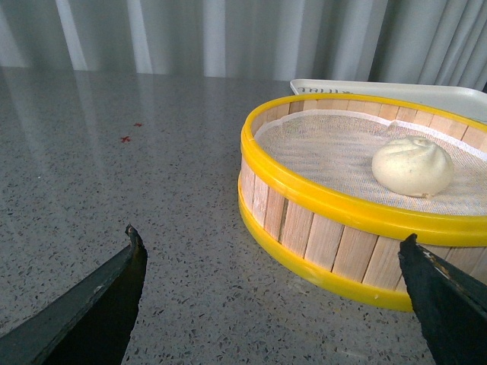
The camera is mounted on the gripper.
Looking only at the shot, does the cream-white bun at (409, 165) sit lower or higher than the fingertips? higher
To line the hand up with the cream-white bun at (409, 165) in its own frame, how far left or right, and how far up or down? right: 11.7 cm, then down: 3.0 cm
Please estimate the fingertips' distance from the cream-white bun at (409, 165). 17.6 cm
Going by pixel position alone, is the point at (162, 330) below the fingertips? yes
